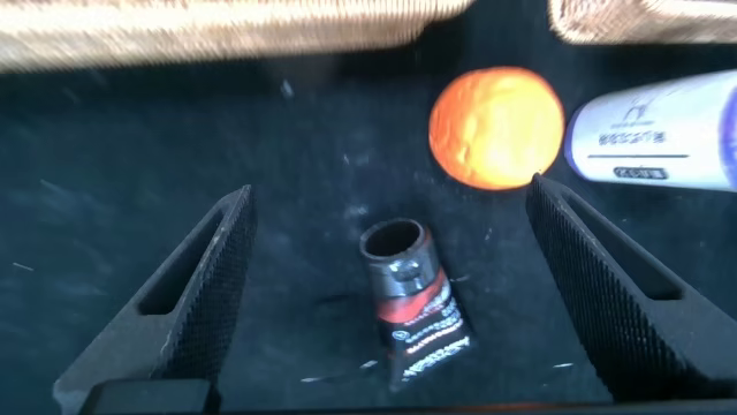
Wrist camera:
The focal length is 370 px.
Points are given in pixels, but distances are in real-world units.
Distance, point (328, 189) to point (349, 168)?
1.9 cm

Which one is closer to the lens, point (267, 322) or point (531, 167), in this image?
point (531, 167)

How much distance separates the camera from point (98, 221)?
21.1 cm

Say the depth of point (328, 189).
24.4 cm

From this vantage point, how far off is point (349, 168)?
24.6 cm

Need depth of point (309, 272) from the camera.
25.0 cm

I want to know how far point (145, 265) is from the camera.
22.2 cm

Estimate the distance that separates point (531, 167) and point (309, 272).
15.2 cm

